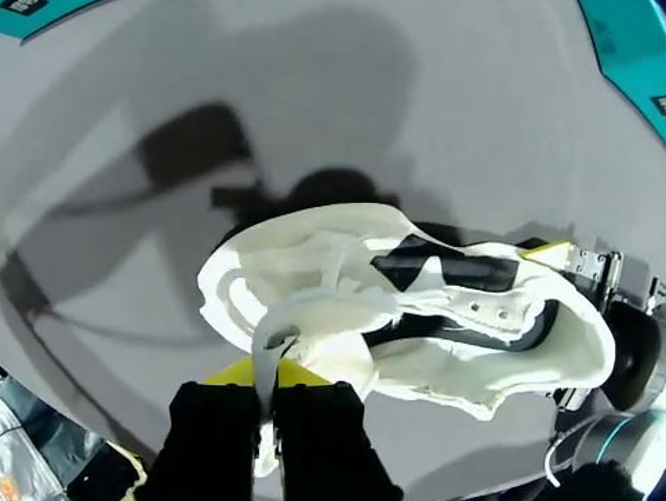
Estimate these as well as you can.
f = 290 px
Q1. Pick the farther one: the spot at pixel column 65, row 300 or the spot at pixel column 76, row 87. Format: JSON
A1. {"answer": "spot at pixel column 65, row 300"}

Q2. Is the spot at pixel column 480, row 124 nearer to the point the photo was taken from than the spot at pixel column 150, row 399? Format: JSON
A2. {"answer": true}

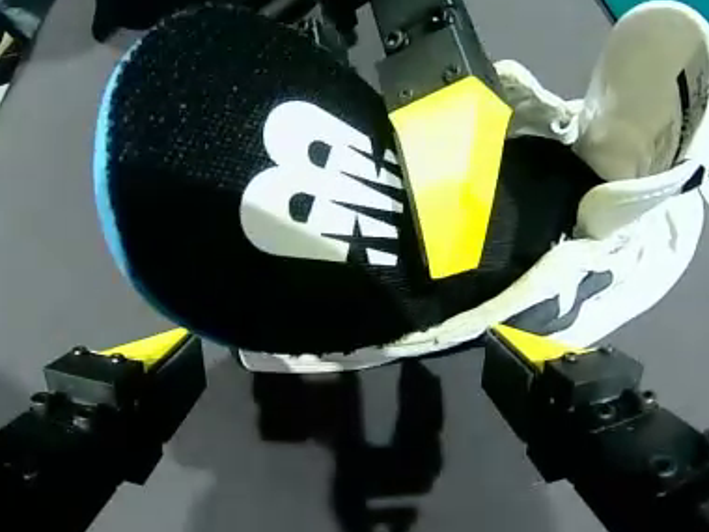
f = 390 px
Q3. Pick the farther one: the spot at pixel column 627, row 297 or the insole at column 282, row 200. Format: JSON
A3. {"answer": "spot at pixel column 627, row 297"}

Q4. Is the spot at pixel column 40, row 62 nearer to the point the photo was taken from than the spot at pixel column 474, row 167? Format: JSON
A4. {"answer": false}

